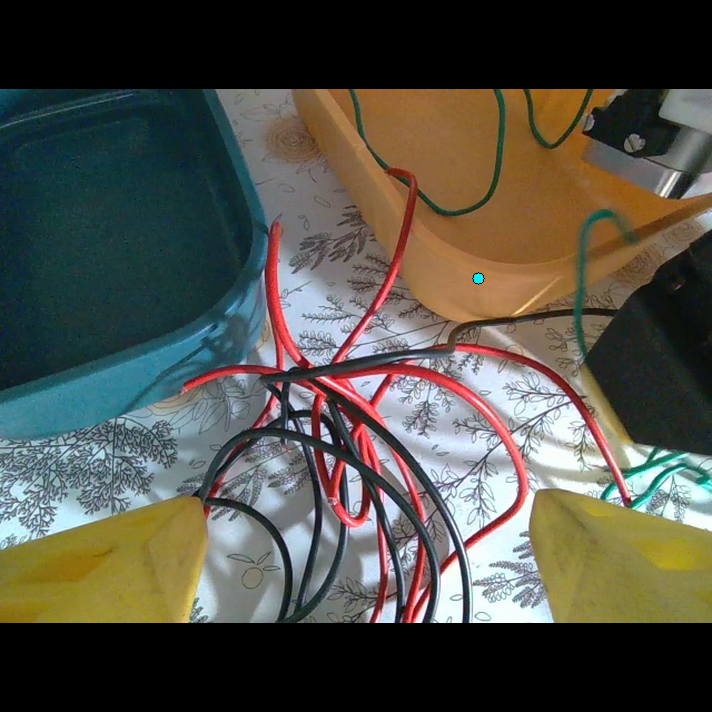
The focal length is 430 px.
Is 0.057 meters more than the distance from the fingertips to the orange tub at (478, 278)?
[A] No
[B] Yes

[A] No

